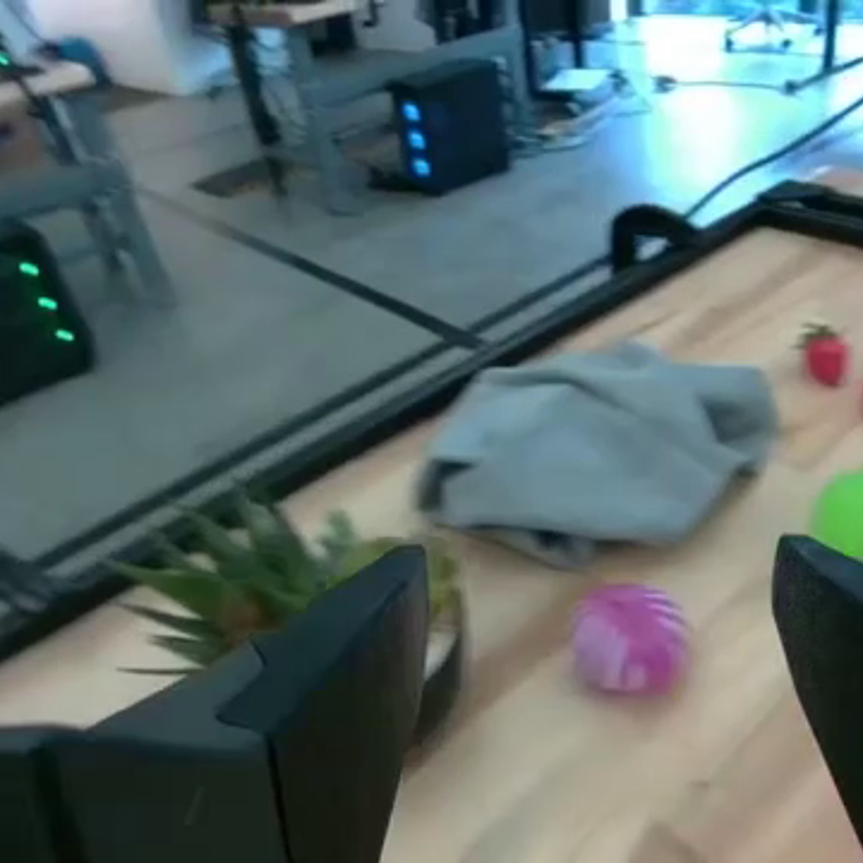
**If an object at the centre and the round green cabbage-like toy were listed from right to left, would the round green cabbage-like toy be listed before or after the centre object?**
Before

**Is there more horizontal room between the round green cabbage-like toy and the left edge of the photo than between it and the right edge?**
Yes

